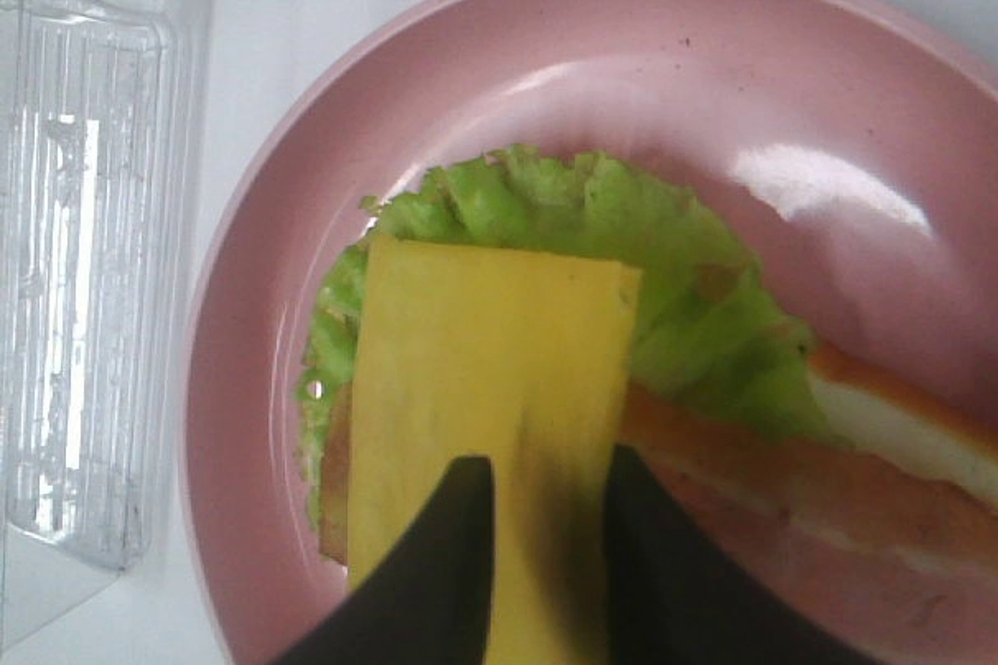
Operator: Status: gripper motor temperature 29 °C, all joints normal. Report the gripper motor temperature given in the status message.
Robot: 29 °C
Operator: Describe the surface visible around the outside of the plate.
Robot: a plain white surface
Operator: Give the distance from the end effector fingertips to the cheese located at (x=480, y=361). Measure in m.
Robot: I estimate 0.026 m.
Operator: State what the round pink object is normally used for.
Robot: serving or holding food
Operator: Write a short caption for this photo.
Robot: A gripper holds a yellow slice over lettuce and bread on a pink plate.
